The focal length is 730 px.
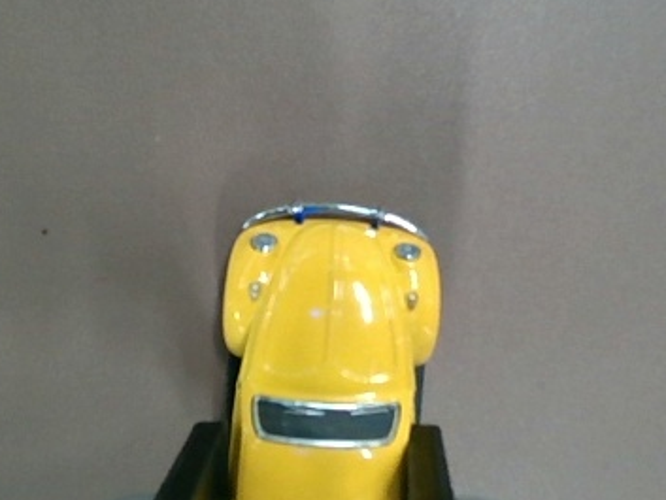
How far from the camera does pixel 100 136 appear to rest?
0.164m

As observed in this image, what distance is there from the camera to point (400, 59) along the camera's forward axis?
163 mm

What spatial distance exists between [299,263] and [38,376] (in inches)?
2.80

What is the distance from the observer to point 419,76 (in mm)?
164

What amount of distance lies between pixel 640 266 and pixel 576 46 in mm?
55

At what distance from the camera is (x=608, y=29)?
6.45 inches

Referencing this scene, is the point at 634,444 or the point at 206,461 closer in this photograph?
the point at 206,461

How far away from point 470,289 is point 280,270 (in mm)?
49

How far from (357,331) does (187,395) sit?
0.173 feet

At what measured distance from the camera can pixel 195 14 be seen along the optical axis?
160 mm

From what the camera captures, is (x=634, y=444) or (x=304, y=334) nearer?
(x=304, y=334)

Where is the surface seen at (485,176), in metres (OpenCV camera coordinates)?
(0.036, -0.017, 0.169)

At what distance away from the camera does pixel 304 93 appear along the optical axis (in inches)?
6.46

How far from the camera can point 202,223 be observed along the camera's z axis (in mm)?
169

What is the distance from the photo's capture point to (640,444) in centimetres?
18.2

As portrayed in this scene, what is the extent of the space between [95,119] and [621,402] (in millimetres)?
142

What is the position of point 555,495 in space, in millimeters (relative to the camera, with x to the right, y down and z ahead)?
(56, 61, 184)

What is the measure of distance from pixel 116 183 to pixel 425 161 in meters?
0.070

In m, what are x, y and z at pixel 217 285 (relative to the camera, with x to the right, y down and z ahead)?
(-0.026, 0.008, 0.171)

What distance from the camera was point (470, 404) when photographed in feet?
0.586
